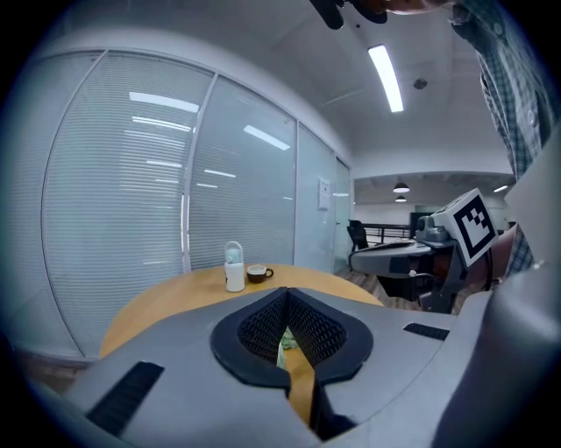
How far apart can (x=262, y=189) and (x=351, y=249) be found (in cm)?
268.9

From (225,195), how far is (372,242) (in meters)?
3.207

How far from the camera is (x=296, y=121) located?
1.468 meters

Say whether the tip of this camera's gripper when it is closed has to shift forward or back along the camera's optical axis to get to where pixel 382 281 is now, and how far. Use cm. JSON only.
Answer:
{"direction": "forward", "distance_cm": 4.3}

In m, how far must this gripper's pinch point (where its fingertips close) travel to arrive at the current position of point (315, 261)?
1.879

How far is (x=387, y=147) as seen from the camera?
2292mm

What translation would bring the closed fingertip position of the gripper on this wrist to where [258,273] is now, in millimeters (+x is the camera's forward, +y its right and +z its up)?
(499, -126, -190)

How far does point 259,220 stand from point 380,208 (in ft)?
13.286

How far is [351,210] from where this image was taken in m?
2.941

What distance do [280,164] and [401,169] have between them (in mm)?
2706

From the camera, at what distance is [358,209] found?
4.003 metres

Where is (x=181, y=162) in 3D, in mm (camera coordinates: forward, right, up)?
(705, -673, 403)

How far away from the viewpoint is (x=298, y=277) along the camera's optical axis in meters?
0.699

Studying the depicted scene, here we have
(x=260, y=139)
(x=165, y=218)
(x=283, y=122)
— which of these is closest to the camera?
(x=165, y=218)

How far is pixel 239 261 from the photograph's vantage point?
53.3cm

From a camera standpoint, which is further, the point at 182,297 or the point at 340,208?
the point at 340,208

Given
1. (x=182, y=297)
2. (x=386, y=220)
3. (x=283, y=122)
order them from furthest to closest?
(x=386, y=220) → (x=283, y=122) → (x=182, y=297)

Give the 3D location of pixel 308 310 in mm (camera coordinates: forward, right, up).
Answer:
(79, 17, -59)

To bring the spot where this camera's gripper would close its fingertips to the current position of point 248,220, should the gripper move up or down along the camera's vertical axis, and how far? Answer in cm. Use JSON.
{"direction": "up", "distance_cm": 7.1}

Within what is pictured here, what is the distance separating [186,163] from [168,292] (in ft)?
2.569

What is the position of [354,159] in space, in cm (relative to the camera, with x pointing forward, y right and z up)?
(287.2, 178.0, 157.6)

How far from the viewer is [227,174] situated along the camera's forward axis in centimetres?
94.6

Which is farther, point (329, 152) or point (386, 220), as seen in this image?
point (386, 220)

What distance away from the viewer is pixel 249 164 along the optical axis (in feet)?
3.512

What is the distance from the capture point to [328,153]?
2.078 m

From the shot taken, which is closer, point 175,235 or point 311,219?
point 175,235

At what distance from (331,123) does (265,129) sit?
73.07 inches
